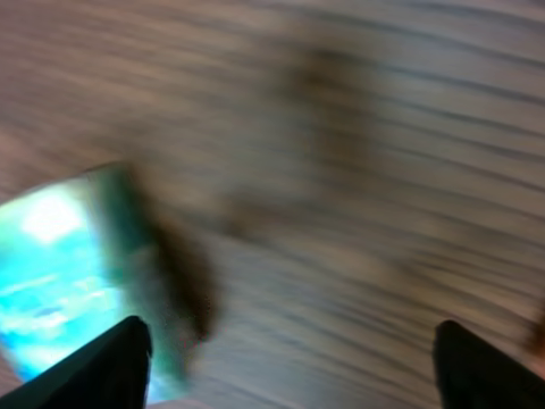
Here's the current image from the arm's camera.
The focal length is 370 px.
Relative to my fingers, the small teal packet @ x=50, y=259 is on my left.
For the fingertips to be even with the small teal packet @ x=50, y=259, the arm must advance 13 millimetres.
